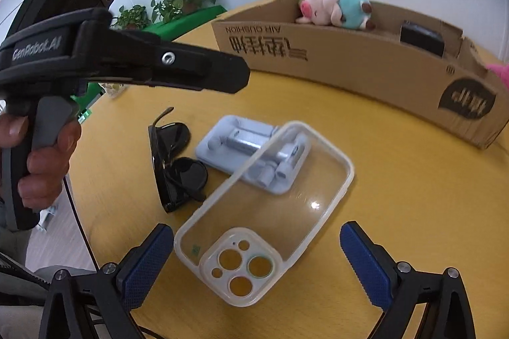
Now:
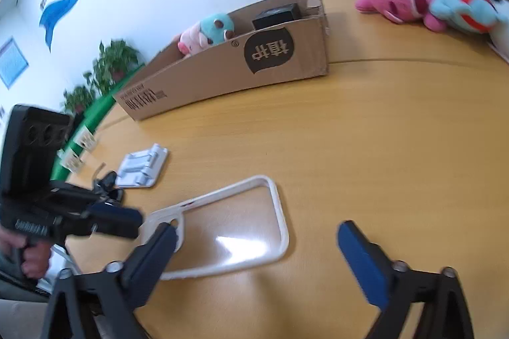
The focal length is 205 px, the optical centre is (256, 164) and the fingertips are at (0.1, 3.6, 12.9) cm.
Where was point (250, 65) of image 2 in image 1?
[442, 99]
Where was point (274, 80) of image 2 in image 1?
[446, 125]
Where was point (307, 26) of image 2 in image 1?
[507, 102]
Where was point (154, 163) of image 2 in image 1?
[297, 161]
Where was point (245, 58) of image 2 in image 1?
[445, 89]
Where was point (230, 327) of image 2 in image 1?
out of view
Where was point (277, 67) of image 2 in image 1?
[461, 118]
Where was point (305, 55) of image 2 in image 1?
[486, 124]
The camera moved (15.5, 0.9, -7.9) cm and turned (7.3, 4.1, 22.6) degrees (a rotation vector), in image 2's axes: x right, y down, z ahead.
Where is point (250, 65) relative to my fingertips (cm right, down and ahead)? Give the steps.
Same point in image 1: (442, 99)
Lens distortion: too large to triangulate
Depth ≈ 24.2 cm
Right of the camera ≈ -0.7 cm
Down from the camera ≈ -12.7 cm
From the fingertips = (right, down, depth) − fingertips = (-0.7, -12.7, 24.2) − (0.1, 3.6, 12.9) = (-0.8, -16.3, 11.3) cm
If I closed now, would that point be between the fingertips? no
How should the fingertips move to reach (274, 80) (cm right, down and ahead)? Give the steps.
Same point in image 1: (446, 125)
Lens distortion: too large to triangulate
Depth ≈ 25.7 cm
Right of the camera ≈ 2.4 cm
Down from the camera ≈ -11.2 cm
From the fingertips = (right, down, depth) − fingertips = (2.4, -11.2, 25.7) − (0.1, 3.6, 12.9) = (2.3, -14.8, 12.8) cm
If I closed now, would that point be between the fingertips? no
